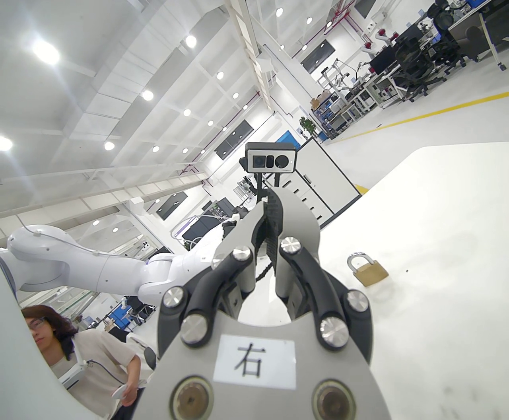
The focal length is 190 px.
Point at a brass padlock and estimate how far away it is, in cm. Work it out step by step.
Pixel: (370, 273)
Edge pixels: (356, 277), (374, 260)
Apparent size = √((374 − 356)² + (277 − 260)²) = 25 px
True size ≈ 4.2 cm
Distance = focal length × true size ÷ apparent size = 190 × 4.2 ÷ 25 = 31.9 cm
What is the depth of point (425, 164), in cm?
42.9
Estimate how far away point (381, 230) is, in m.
0.389
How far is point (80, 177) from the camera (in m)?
3.454
